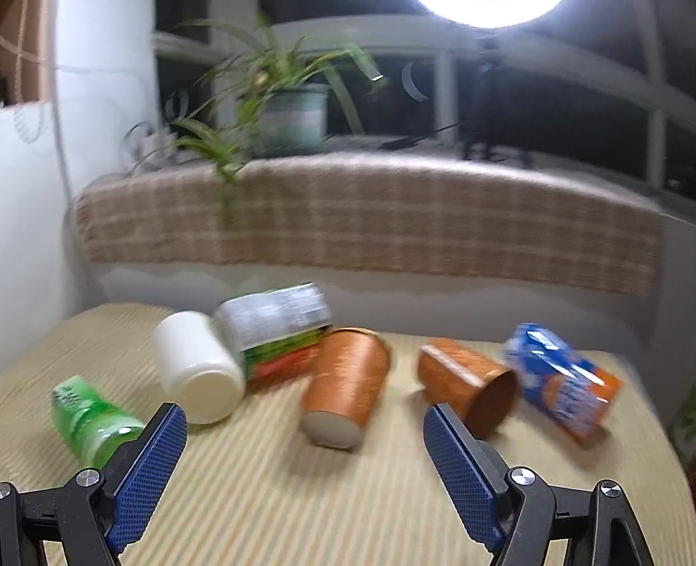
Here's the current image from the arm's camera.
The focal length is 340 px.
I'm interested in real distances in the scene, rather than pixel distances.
What is the Euclidean distance between the spot at pixel (191, 367) and the spot at pixel (24, 316)?
=> roughly 427 millimetres
Say the depth of the spot at pixel (243, 449).
=> 248 millimetres, roughly.
How much is the distance from the spot at pixel (355, 316) to the spot at pixel (243, 449)?
=> They're about 249 millimetres apart.
How far is the spot at pixel (47, 395) from where the picture was taken?
=> Somewhere near 268 millimetres.
Now determine: the spot at pixel (311, 444) or the spot at pixel (355, 316), which is farther from the camera?
=> The spot at pixel (355, 316) is the farther one.
